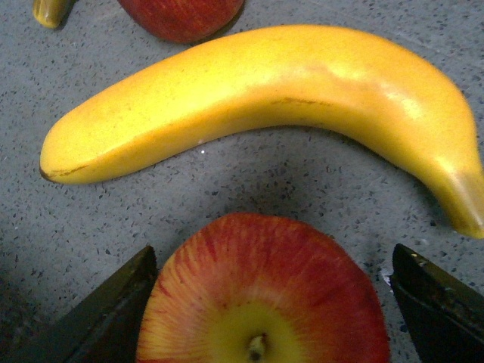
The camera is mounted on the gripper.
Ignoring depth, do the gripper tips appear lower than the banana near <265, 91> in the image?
Yes.
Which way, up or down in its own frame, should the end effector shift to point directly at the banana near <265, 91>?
Move up.
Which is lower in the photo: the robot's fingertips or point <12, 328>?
Point <12, 328> is lower in the photo.
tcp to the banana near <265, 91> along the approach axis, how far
Still 1.6 inches.
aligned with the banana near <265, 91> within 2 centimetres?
No
